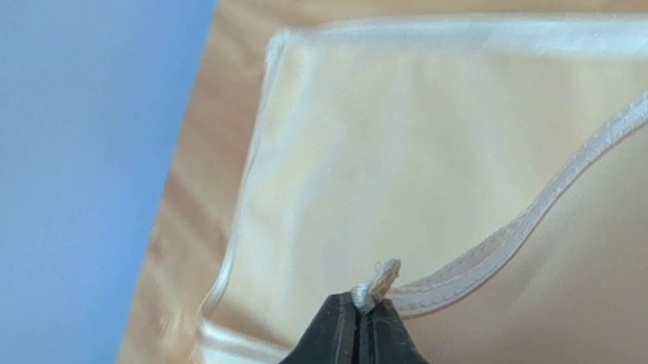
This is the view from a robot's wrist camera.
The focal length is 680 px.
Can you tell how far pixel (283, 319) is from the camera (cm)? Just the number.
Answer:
37.3
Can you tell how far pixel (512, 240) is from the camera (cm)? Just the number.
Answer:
25.3
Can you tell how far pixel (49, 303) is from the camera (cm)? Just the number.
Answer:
59.5
